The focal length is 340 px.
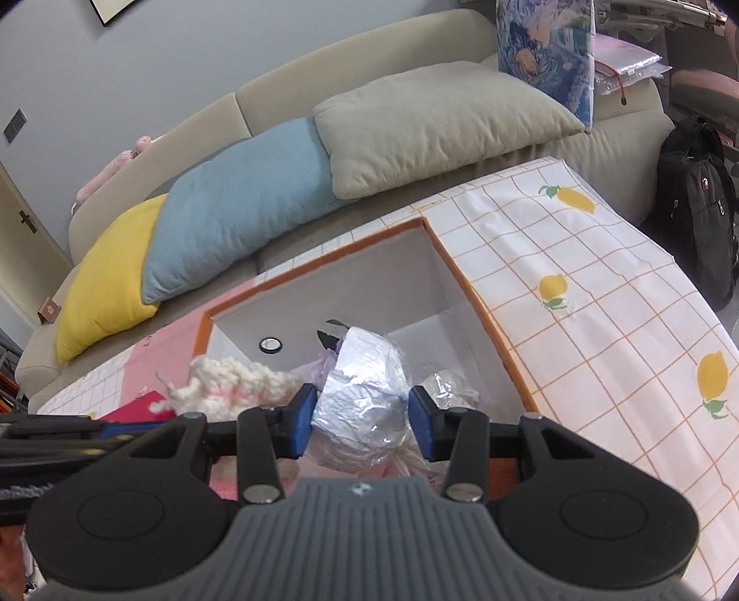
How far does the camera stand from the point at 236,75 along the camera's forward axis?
40.09 inches

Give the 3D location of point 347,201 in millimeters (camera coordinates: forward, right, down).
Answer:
(537, -28, -176)

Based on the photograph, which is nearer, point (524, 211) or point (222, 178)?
point (524, 211)

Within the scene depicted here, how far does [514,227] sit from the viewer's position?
1.265 feet

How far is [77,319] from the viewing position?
0.582m

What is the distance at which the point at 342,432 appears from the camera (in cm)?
12.7

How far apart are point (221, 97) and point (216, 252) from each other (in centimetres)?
93.9

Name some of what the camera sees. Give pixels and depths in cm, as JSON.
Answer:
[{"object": "wrapped bouquet", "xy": [364, 393], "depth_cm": 13.7}]

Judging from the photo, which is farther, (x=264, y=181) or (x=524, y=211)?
(x=264, y=181)

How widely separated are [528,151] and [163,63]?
1.318 meters

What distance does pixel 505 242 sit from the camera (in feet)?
1.226

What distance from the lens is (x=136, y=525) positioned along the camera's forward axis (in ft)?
0.129

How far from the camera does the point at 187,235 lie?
544 mm

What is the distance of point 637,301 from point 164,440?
14.37 inches

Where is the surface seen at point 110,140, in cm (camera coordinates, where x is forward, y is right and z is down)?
(103.4, -107.4, -72.1)

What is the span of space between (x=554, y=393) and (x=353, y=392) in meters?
0.190

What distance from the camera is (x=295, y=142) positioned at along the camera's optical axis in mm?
591

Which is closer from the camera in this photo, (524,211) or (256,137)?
(524,211)
